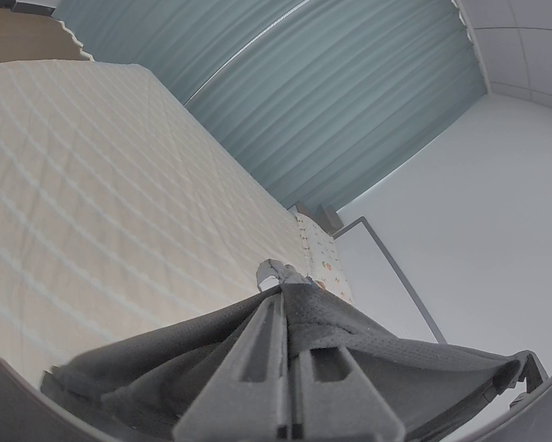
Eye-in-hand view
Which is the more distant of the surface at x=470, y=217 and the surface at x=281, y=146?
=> surface at x=281, y=146
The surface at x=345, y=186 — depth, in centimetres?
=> 197
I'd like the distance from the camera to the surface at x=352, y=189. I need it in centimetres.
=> 200
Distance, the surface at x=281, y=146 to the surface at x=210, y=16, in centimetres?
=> 116
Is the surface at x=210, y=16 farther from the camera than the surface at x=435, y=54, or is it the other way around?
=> surface at x=435, y=54
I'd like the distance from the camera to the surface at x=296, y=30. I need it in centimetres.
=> 115
